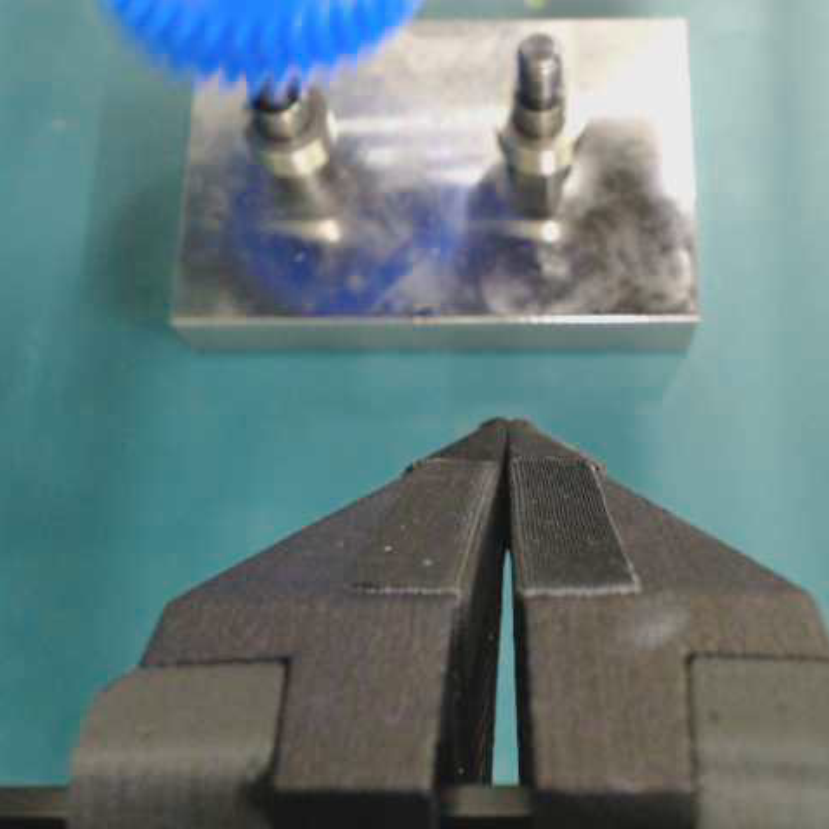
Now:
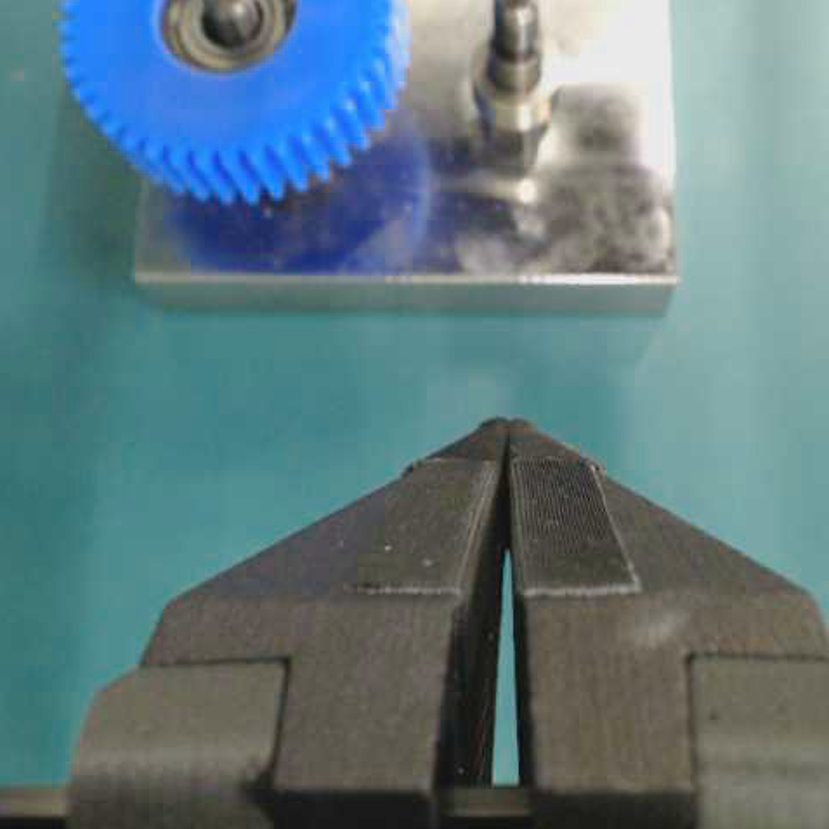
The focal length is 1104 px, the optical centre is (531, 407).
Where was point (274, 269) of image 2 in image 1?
[306, 312]
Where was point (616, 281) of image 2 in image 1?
[639, 320]
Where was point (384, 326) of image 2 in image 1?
[412, 366]
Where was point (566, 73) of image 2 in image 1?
[588, 118]
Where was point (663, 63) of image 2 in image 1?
[683, 107]
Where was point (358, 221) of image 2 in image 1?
[387, 264]
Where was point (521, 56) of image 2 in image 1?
[544, 104]
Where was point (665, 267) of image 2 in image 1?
[686, 307]
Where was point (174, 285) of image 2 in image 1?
[209, 328]
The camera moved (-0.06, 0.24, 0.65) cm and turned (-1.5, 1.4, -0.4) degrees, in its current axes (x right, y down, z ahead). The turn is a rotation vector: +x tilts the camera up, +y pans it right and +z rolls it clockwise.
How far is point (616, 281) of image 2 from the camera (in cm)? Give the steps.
Match in image 1: (639, 320)
Lens distortion: small
Without the rotation = (639, 320) rotated by (1.5, -1.4, 0.4) degrees = (613, 292)
Disparity in y = 292 - 281 = 11 px
Pixels from centre = 292 - 407 = -115 px
Depth = (focal length * move down - pixels from centre * move ahead) / disparity = (1104 * 0.24 - (-115) * 0.65) / 11 = (264.96 - (-74.75)) / 11 = 339.71 / 11 = 30.9 cm
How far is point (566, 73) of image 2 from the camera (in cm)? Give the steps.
Match in image 1: (588, 118)
Lens distortion: small
Without the rotation = (588, 118) rotated by (1.5, -1.4, 0.4) degrees = (563, 88)
Disparity in y = 88 - 73 = 15 px
Pixels from centre = 88 - 407 = -319 px
Depth = (focal length * move down - pixels from centre * move ahead) / disparity = (1104 * 0.24 - (-319) * 0.65) / 15 = (264.96 - (-207.35)) / 15 = 472.31 / 15 = 31.5 cm
